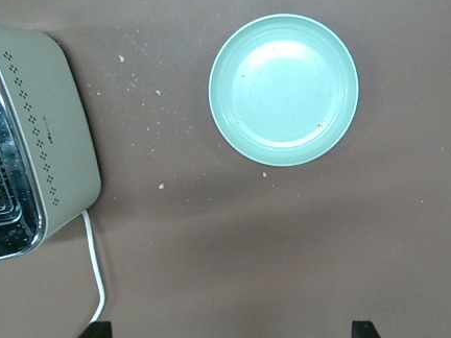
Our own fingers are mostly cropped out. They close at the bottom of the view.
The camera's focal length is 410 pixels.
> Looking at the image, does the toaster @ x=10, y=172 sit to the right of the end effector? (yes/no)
No
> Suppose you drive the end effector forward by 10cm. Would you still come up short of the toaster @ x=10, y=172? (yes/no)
Yes
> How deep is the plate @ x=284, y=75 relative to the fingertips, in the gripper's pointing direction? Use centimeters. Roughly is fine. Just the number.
40
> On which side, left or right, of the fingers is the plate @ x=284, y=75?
right
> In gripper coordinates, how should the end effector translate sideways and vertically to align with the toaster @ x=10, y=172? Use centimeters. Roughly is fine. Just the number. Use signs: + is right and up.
-24, 5
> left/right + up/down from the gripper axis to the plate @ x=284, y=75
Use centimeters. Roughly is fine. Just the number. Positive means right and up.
4, 16
